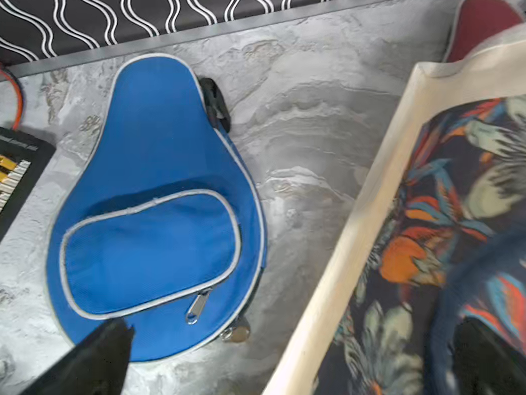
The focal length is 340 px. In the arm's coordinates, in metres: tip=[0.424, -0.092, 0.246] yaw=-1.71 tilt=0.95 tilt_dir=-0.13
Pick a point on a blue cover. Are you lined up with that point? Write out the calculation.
Blue cover: at (153, 203)
Spot straight below the gripper: (298, 341)
Offset right in the image: about -0.131 m
Offset up in the image: about 0.103 m
Image right, in the arm's axes = (cos(yaw), sin(yaw)) = (cos(-1.71), sin(-1.71)) = (-0.139, -0.990)
Image up, in the arm's axes = (-sin(yaw), cos(yaw)) = (0.990, -0.139)
Move = offset right * image right + offset up * image up = -0.131 * (-0.139, -0.990) + 0.103 * (0.990, -0.139) = (0.120, 0.115) m
Target = tip + move = (0.424, -0.092) + (0.120, 0.115) = (0.544, 0.023) m
Length of the move = sqrt(0.120^2 + 0.115^2) = 0.166 m
Lined up (within 0.02 m)? 0.166 >= 0.02, so no
